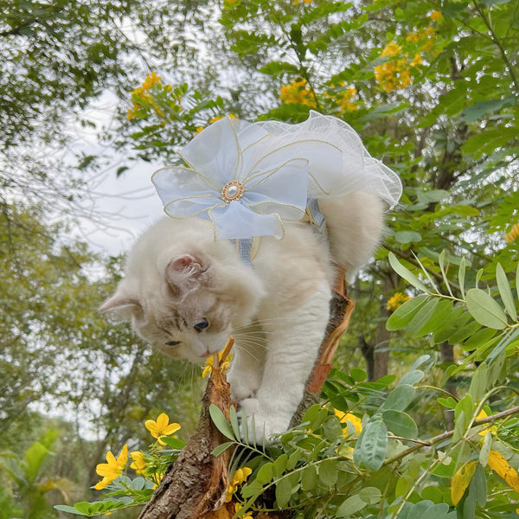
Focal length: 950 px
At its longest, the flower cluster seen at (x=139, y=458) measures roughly eight centimetres.
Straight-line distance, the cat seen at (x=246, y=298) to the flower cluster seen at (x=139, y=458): seventeen centimetres.
